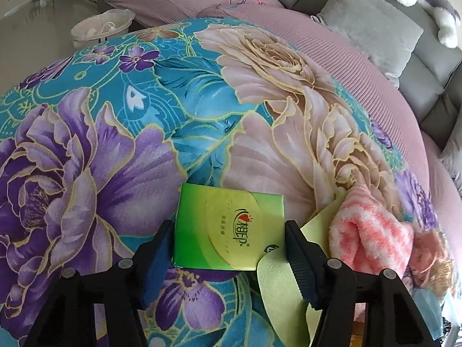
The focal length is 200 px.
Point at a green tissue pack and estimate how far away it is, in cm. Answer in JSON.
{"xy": [224, 228], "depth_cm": 10.7}
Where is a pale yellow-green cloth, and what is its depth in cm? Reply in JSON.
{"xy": [294, 320], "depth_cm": 10.4}
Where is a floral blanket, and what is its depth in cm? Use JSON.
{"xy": [76, 165], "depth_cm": 11.7}
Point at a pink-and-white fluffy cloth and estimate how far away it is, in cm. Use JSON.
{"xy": [369, 239], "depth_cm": 12.1}
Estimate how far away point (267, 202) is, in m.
0.12
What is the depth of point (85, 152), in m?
0.12
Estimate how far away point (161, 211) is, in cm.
12.9
